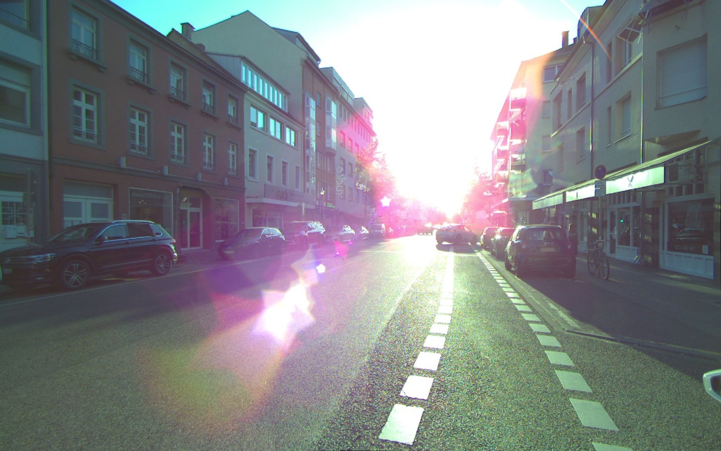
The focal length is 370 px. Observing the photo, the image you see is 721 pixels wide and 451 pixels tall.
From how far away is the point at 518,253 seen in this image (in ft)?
36.7

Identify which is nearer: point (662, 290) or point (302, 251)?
point (662, 290)

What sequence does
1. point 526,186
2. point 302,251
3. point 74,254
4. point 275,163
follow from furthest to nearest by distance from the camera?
1. point 526,186
2. point 275,163
3. point 302,251
4. point 74,254

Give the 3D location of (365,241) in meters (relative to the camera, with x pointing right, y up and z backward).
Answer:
(0.19, -0.95, -28.09)

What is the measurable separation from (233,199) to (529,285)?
1967cm

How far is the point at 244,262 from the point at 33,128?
7903 mm

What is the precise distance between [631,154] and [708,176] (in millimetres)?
4479

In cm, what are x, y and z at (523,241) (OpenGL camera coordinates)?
(488, -39, -1128)

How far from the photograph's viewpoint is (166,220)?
59.6ft

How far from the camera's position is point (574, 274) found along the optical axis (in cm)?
1102

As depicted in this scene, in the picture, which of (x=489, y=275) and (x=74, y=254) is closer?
(x=74, y=254)

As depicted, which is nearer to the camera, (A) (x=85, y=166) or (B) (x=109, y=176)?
(A) (x=85, y=166)

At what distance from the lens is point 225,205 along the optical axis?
23.9m

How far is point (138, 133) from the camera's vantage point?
54.8ft

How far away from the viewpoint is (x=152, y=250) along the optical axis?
11206 mm

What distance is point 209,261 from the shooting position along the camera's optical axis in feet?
50.2

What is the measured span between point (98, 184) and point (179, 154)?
15.4ft

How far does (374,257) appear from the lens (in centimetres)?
1513

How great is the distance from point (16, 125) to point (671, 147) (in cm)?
2074

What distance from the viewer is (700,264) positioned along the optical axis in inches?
413

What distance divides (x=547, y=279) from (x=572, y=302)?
2946 mm

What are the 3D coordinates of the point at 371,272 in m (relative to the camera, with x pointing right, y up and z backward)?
(0.24, -1.24, -10.87)

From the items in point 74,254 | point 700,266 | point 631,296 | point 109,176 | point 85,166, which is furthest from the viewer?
point 109,176
